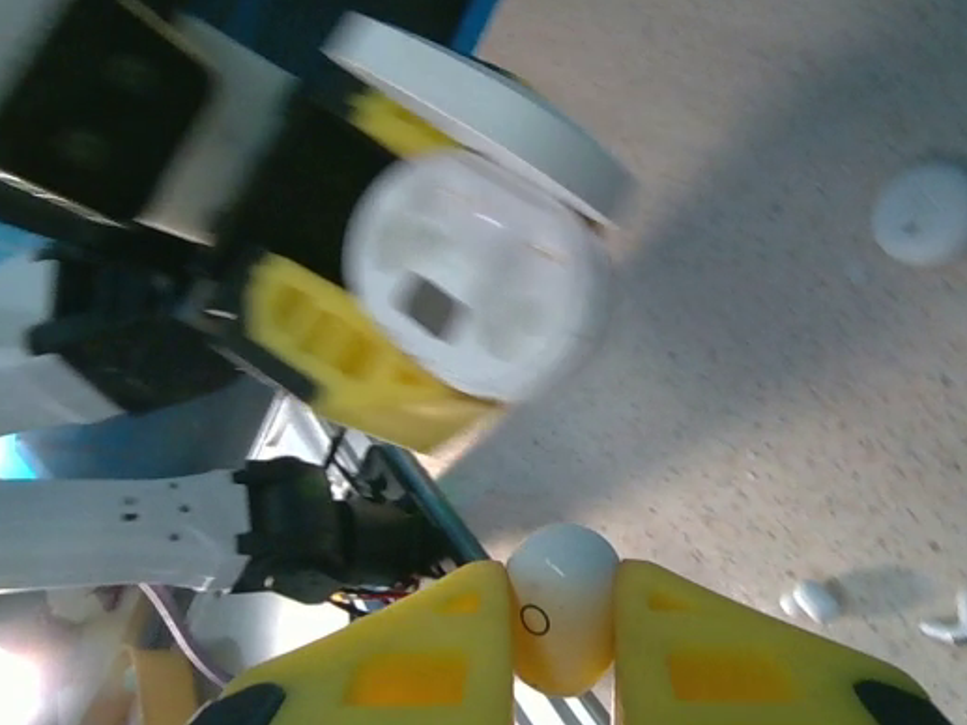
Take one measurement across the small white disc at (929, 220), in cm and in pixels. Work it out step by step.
Physical span ≈ 4.9 cm
Edge pixels: (929, 163), (929, 266)
Span in pixels = 266 - 163 = 103 px
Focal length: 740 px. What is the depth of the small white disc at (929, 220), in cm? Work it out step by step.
Depth = focal length × physical span / span in pixels = 740 × 4.9 / 103 = 35.2 cm
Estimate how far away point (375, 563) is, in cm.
51.7
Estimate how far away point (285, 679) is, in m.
0.064
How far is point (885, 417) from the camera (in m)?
0.349
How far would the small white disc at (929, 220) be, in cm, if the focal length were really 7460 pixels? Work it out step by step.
Depth = focal length × physical span / span in pixels = 7460 × 4.9 / 103 = 354.9 cm
